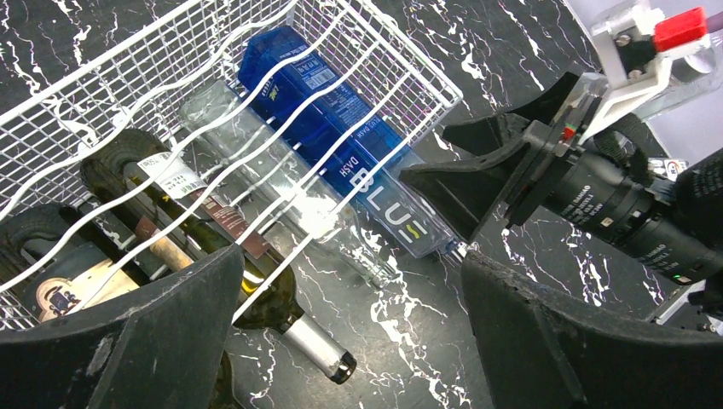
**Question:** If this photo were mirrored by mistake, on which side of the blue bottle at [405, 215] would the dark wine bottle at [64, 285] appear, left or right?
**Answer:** right

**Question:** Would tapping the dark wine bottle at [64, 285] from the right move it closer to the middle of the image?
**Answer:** no

